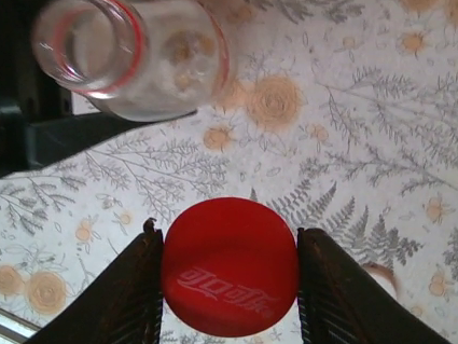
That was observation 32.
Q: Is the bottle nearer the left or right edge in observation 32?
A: left
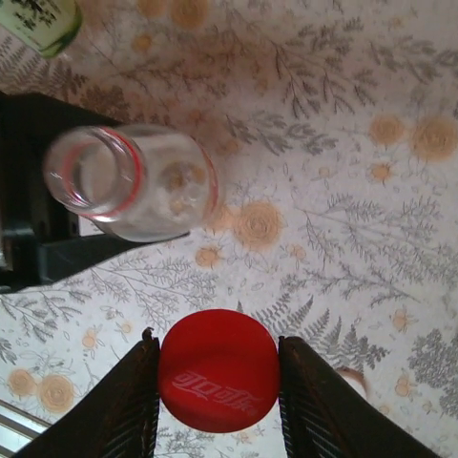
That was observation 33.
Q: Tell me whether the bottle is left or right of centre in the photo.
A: left
